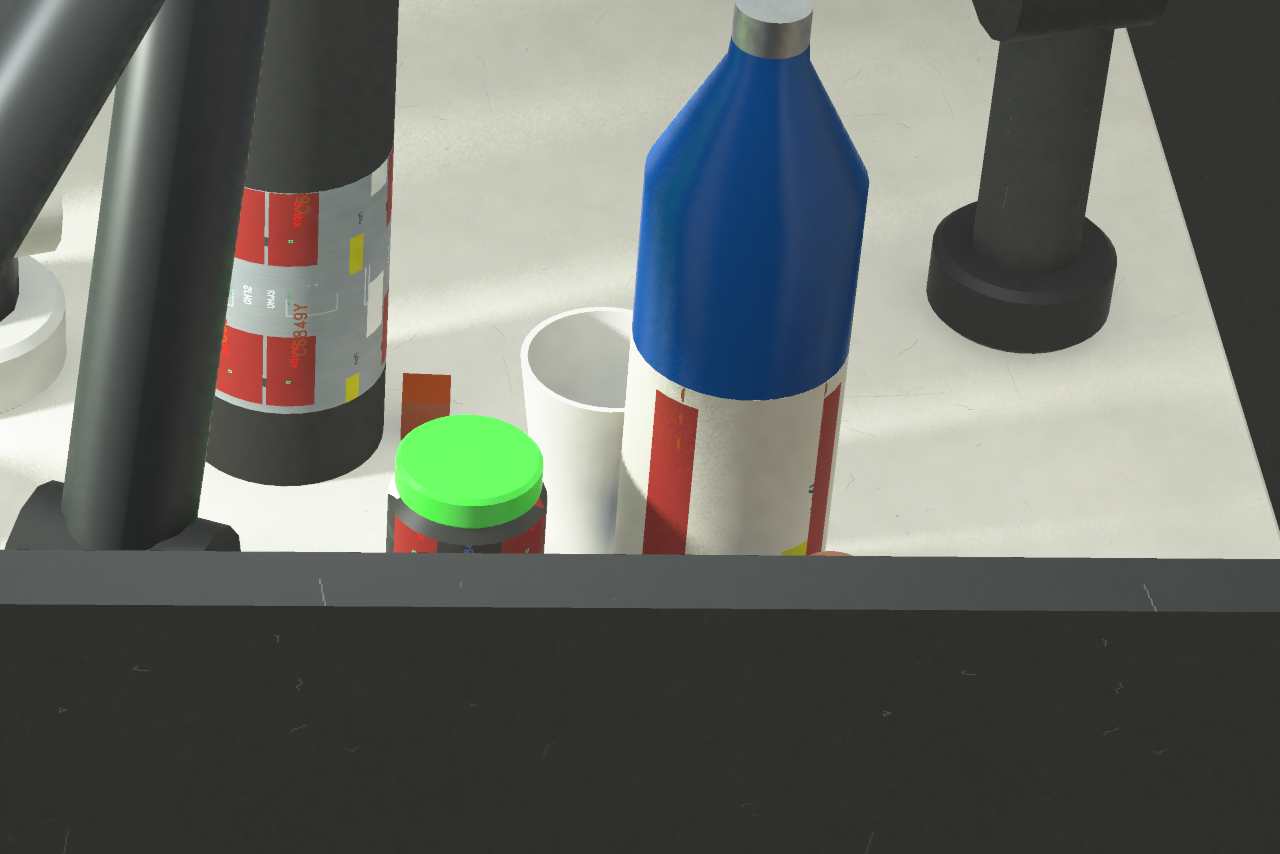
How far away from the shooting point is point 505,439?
1676mm

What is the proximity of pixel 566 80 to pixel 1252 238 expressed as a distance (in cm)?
166.9

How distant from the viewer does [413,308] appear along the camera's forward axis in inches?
75.76

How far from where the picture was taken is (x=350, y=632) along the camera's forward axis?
0.97 meters

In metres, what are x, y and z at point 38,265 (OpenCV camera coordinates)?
(-0.272, -0.073, 1.872)

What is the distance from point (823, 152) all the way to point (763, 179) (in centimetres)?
2.7

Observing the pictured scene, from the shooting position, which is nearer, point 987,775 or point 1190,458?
point 987,775

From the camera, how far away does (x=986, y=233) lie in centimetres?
191.7

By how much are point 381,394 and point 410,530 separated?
176 millimetres

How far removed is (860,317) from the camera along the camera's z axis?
1942 millimetres

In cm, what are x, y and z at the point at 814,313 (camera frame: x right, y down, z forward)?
(6.8, -4.4, 160.9)

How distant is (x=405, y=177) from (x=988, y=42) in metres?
0.33

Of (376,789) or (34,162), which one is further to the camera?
(34,162)

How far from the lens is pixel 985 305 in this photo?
6.275ft

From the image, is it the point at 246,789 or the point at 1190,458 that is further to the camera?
the point at 1190,458

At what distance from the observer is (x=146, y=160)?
1.51 meters

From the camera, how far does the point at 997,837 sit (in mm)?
1023

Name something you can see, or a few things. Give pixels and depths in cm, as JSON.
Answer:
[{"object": "bottle", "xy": [743, 306], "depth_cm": 159.8}]
